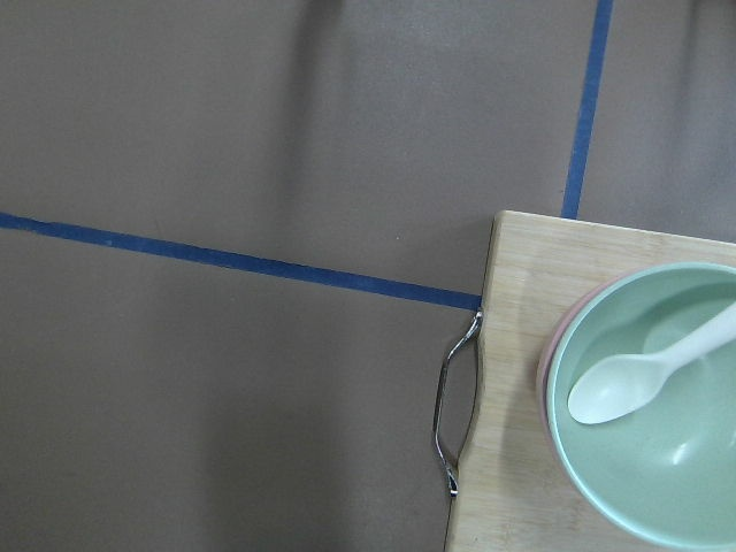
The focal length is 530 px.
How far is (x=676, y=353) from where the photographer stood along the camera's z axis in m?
0.269

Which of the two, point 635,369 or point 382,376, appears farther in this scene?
point 382,376

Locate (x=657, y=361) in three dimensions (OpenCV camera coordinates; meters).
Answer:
(0.149, 0.045, 0.274)

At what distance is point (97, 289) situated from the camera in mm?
344

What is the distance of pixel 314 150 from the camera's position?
1.129ft

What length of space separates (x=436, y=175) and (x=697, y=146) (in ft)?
0.553

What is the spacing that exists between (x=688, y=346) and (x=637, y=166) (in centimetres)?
13.0

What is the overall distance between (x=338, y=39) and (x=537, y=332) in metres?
0.226

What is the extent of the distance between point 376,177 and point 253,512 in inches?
8.99

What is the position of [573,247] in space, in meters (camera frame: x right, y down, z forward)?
(0.124, -0.016, 0.325)

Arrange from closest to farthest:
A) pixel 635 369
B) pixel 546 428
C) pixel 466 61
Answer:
pixel 546 428
pixel 635 369
pixel 466 61

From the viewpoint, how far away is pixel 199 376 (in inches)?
13.46

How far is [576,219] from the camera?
341 mm

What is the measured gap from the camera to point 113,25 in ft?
1.143

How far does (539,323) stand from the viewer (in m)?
0.324

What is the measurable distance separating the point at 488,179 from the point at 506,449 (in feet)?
0.552

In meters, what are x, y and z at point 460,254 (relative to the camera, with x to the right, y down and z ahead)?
(0.058, -0.013, 0.341)

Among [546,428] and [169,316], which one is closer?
[546,428]

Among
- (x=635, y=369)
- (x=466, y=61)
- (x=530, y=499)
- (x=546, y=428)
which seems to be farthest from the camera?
(x=466, y=61)

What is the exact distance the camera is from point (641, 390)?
28.6cm

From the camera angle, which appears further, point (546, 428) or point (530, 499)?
point (530, 499)

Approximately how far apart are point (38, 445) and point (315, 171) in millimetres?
252

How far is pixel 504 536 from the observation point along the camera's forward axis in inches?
12.72
